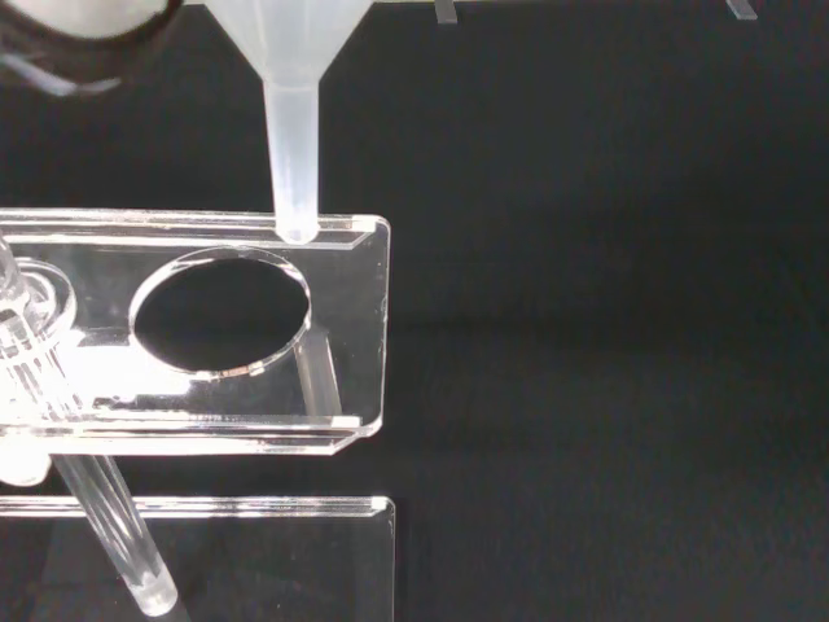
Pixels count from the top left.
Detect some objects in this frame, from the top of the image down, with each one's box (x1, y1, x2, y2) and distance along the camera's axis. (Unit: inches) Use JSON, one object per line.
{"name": "clear acrylic rack", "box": [0, 210, 390, 455], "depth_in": 7.4}
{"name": "clear glass test tube", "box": [0, 236, 177, 617], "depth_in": 7.6}

